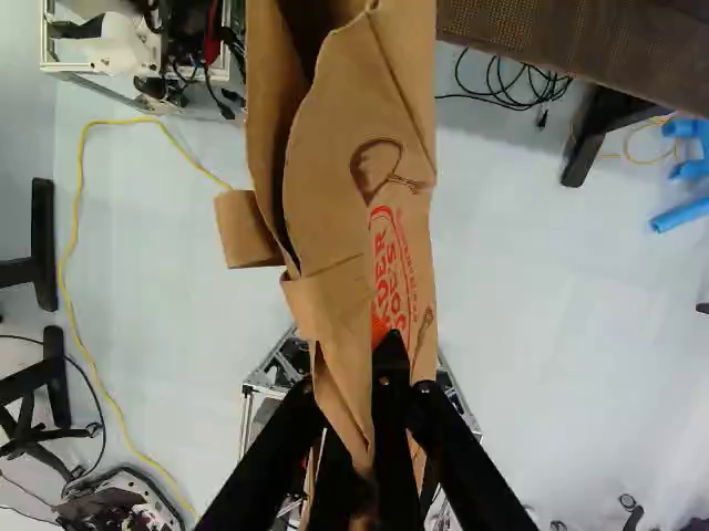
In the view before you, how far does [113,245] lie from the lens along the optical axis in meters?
1.111

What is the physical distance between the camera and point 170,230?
3.573 ft

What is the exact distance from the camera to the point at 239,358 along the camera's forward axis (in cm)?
121.6

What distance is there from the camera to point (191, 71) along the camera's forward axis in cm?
59.2

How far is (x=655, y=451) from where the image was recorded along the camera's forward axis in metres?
1.236

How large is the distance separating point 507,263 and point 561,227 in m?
0.242

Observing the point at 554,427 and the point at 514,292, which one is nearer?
the point at 514,292

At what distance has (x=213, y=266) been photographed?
1.117m

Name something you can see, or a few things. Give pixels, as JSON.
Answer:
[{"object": "bag", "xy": [360, 144]}]

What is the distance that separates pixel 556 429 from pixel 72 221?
2366 mm

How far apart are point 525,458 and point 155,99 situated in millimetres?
2126

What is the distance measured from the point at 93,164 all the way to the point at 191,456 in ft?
4.690

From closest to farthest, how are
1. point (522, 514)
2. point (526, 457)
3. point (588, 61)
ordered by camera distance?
point (522, 514) → point (588, 61) → point (526, 457)

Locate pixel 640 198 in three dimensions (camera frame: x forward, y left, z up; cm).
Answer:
(99.6, -107.2, 30.7)

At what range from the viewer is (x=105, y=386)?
1.268 meters

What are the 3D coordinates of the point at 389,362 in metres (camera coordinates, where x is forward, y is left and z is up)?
(0.149, -0.014, -0.048)

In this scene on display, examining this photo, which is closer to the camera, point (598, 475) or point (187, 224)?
point (187, 224)

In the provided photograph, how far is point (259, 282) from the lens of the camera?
3.700 feet
